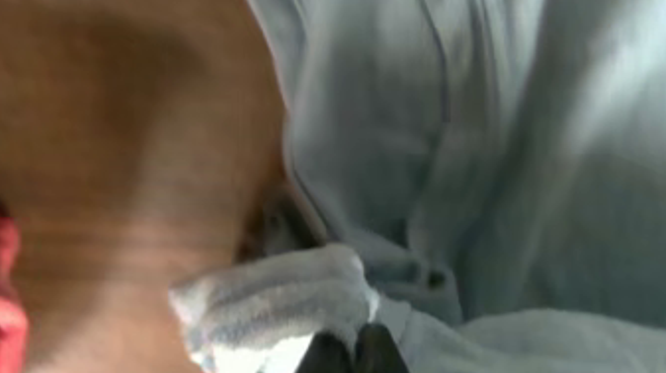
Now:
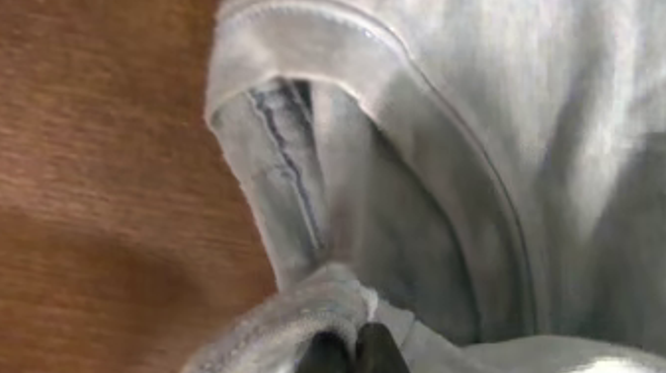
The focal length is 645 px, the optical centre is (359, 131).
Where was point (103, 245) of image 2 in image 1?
[110, 24]
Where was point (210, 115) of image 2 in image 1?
out of view
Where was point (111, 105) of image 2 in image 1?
out of view
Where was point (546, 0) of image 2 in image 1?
out of view
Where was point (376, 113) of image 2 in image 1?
out of view
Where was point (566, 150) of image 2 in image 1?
out of view
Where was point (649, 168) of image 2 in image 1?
out of view
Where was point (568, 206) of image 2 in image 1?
out of view
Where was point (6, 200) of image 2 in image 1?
out of view
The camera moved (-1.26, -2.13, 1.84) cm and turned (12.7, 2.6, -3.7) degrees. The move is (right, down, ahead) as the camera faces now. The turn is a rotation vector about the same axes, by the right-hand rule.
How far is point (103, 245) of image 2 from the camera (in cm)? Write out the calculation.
Match in image 1: (110, 24)
Lens distortion: small
Corrected for the turn = (110, 24) rotated by (-12.7, -2.6, 3.7) degrees = (83, 150)
Parallax in y = 150 - 245 = -95 px
Pixels from centre = 150 - 131 = 19 px
Depth = (focal length · move down - pixels from centre · move ahead) / parallax = (645 · (-2.13) - 19 · 1.84) / (-95) = (-1373.85 - 34.96) / (-95) = -1408.81 / (-95) = 14.8 cm
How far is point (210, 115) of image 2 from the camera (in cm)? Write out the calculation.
Match in image 1: out of view, so can't triangulate
Depth by eye ≈ 14.0 cm
